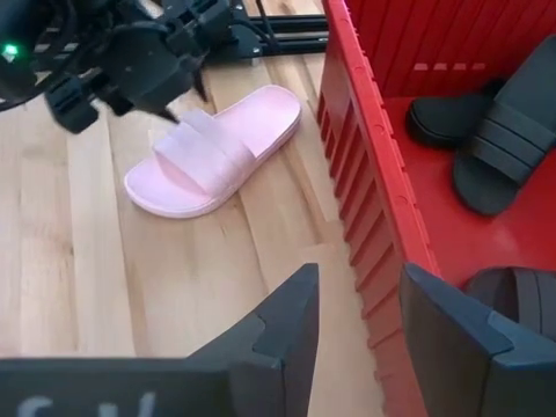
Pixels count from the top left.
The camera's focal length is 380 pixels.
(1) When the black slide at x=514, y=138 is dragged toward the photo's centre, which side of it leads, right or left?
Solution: Left.
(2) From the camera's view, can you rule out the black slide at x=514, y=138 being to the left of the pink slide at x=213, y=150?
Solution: Yes.
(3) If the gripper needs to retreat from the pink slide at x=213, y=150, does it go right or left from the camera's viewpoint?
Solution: Right.
